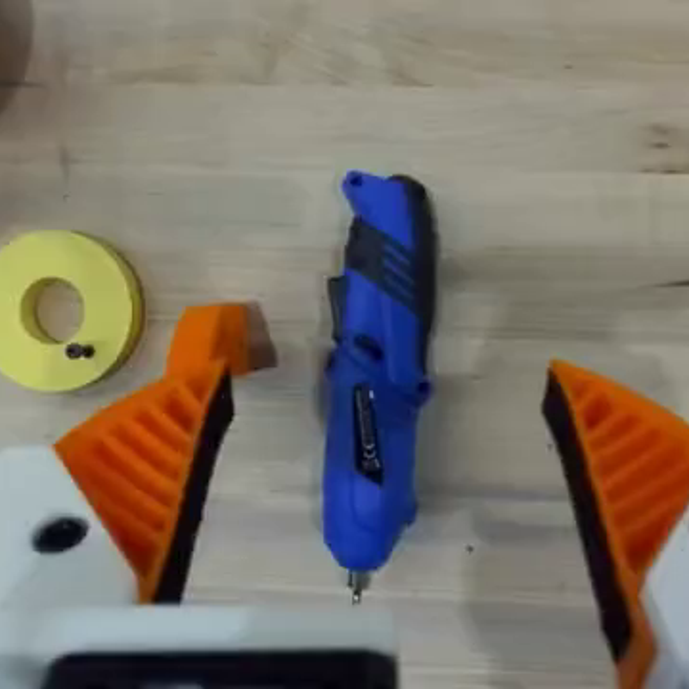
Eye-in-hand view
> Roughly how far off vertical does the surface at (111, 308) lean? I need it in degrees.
approx. 89 degrees
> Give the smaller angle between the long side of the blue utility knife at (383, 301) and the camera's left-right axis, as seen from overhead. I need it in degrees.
approx. 88 degrees
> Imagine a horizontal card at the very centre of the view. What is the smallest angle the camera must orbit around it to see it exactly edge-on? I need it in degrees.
approx. 84 degrees
